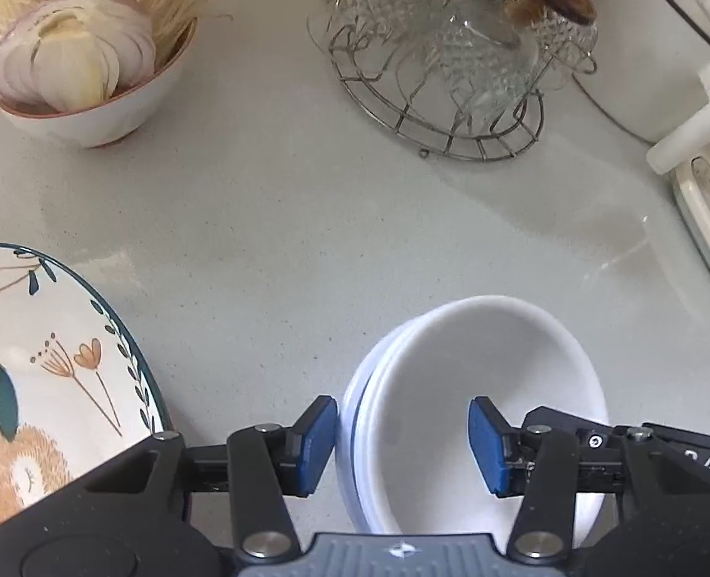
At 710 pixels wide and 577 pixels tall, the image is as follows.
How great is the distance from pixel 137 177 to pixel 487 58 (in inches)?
7.86

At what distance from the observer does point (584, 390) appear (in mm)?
183

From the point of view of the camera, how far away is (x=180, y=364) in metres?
0.208

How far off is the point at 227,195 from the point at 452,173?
0.462ft

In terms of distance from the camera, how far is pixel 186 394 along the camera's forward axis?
20.3cm

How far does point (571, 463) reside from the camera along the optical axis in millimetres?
81

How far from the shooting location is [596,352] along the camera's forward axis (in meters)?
0.269

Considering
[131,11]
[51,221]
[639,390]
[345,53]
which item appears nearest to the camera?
[131,11]

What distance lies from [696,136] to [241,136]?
1.099ft

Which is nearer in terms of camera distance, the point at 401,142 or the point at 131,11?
the point at 131,11

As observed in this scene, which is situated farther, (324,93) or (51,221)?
(324,93)

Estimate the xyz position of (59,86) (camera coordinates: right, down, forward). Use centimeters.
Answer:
(-13.2, -8.8, 15.9)

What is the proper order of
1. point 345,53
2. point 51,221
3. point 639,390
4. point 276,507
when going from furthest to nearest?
point 345,53
point 639,390
point 51,221
point 276,507

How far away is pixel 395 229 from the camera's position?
0.859 ft

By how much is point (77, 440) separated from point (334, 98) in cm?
24.5

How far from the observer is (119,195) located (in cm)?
22.8

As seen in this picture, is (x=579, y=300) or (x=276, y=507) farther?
(x=579, y=300)

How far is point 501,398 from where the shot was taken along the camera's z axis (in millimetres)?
195

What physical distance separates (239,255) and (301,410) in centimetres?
8.4

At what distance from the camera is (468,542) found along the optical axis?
0.059m

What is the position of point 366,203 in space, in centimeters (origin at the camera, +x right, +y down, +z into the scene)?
(0.6, -4.8, 26.3)

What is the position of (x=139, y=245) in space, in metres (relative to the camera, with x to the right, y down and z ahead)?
(-0.112, -0.023, 0.222)

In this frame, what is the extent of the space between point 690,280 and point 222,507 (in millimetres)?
387
